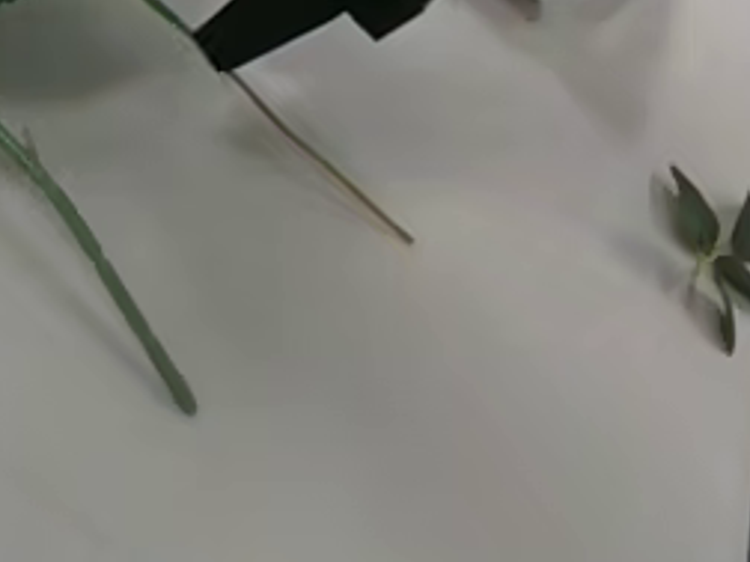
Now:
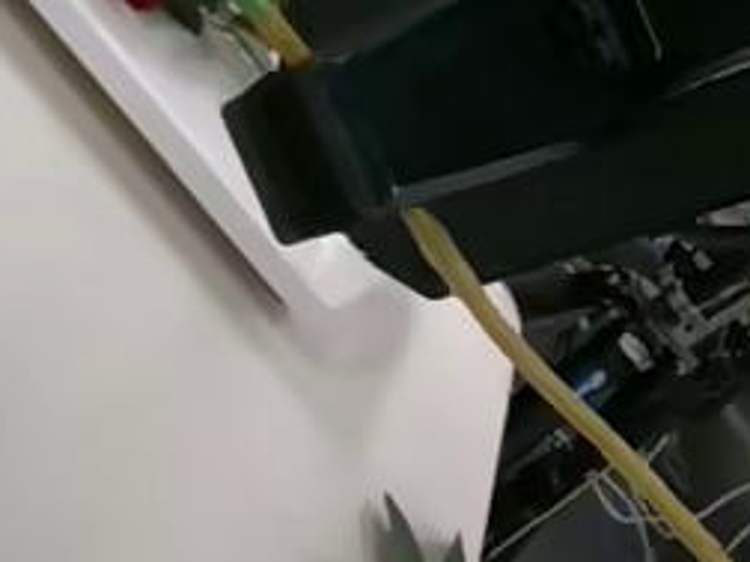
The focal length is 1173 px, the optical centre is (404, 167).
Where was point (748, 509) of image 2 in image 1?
out of view
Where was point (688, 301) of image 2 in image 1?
out of view
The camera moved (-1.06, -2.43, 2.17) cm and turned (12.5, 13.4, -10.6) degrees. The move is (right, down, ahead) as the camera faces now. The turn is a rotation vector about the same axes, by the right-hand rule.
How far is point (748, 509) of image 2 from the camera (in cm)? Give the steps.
Same point in image 1: out of view, so can't triangulate
Estimated depth ≈ 351.1 cm
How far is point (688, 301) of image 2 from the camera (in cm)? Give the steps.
Same point in image 1: out of view, so can't triangulate
Estimated depth ≈ 130.8 cm
